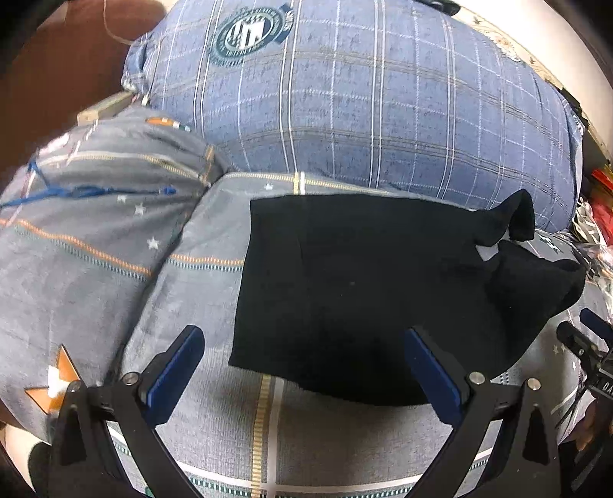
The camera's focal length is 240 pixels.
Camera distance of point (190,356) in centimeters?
Roughly 9.1 centimeters.
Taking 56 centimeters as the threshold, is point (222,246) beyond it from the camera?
No
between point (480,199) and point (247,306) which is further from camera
Point (480,199) sits farther back.
